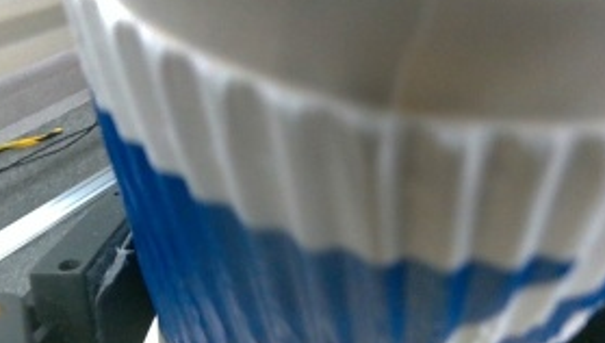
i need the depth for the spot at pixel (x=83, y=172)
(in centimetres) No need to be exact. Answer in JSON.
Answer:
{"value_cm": 152}
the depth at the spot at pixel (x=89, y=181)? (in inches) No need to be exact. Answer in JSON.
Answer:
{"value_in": 58}
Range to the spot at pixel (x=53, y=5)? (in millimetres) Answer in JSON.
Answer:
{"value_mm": 1490}
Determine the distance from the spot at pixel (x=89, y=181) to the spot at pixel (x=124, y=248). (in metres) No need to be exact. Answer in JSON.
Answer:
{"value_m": 1.55}
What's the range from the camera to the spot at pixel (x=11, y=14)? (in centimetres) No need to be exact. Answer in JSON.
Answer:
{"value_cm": 140}
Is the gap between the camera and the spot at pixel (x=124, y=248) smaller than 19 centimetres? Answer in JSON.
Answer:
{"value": true}
